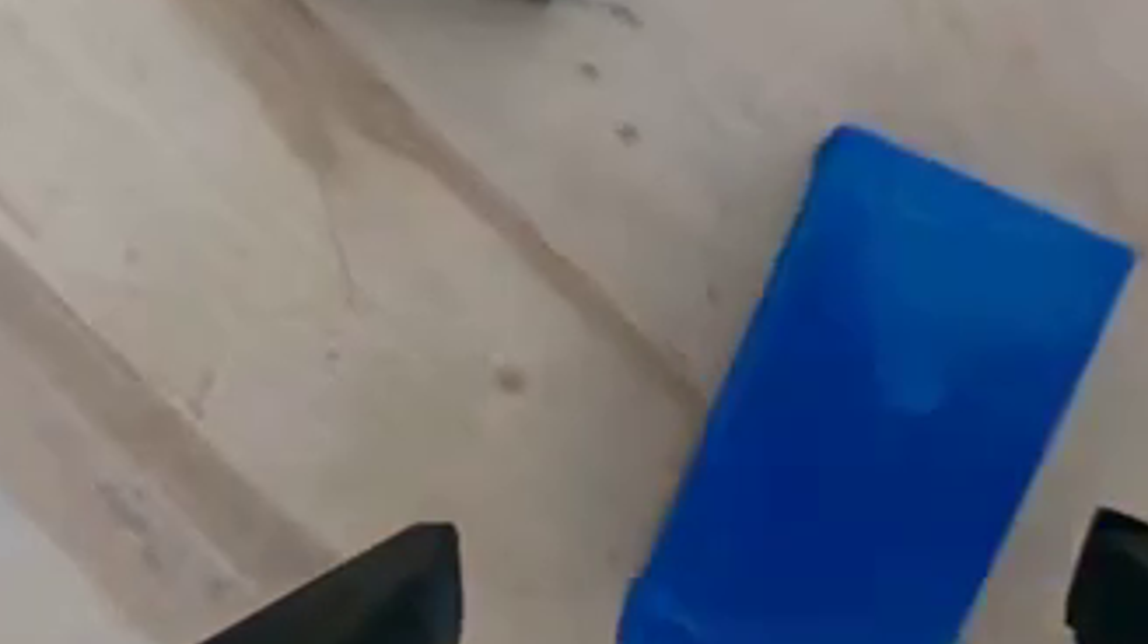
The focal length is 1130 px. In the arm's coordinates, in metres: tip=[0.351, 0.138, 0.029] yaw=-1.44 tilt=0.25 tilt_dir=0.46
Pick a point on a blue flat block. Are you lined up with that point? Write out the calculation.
Blue flat block: at (880, 442)
Going straight down, the gripper lands at: (765, 517)
Offset right in the image ≈ 0.013 m
Offset up in the image ≈ 0.008 m
Image right, in the arm's axes = (cos(yaw), sin(yaw)) = (cos(-1.44), sin(-1.44)) = (0.130, -0.991)
Image up, in the arm's axes = (-sin(yaw), cos(yaw)) = (0.991, 0.130)
Move = offset right * image right + offset up * image up = 0.013 * (0.130, -0.991) + 0.008 * (0.991, 0.130) = (0.010, -0.012) m
Target = tip + move = (0.351, 0.138) + (0.010, -0.012) = (0.361, 0.126) m
Distance to move = sqrt(0.010^2 + (-0.012)^2) = 0.016 m
Lined up (within 0.02 m)? 0.016 < 0.02, so yes
